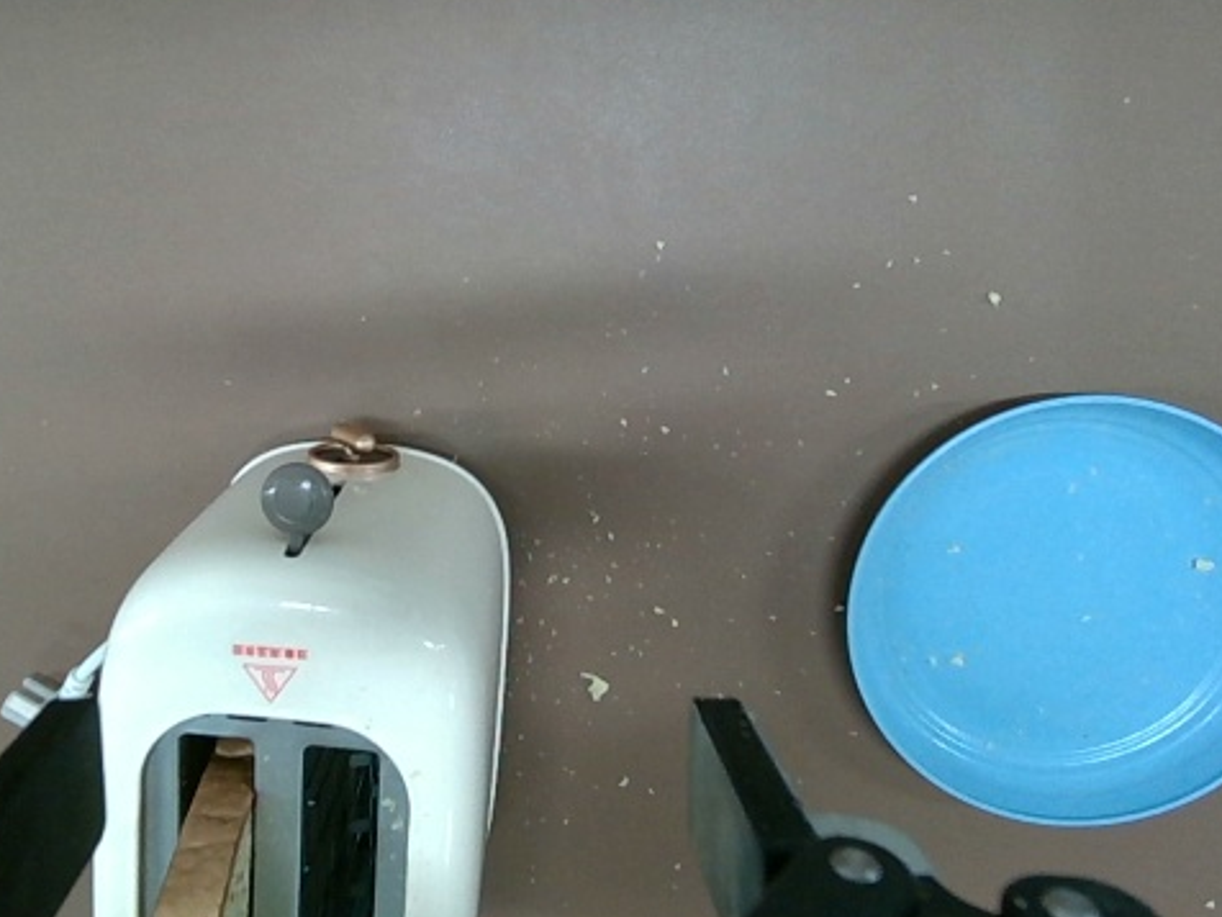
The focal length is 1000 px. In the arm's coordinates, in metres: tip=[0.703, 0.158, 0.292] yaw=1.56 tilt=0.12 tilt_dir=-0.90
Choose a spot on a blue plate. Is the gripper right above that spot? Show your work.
Blue plate: pixel (1061, 599)
Where the gripper would land: (500, 371)
Error right in the image ≈ 0.254 m
Error up in the image ≈ -0.106 m
Image right, in the arm's axes = (cos(yaw), sin(yaw)) = (cos(1.56), sin(1.56)) = (0.011, 1.000)
Image up, in the arm's axes = (-sin(yaw), cos(yaw)) = (-1.000, 0.011)
Move = error right × image right + error up × image up = 0.254 × (0.011, 1.000) + (-0.106) × (-1.000, 0.011) = (0.109, 0.253) m
Goal = tip + move = (0.703, 0.158) + (0.109, 0.253) = (0.812, 0.411) m
Distance to move = √(0.109² + 0.253²) = 0.275 m
Lined up (within 0.02 m)? 0.275 ≥ 0.02, so no
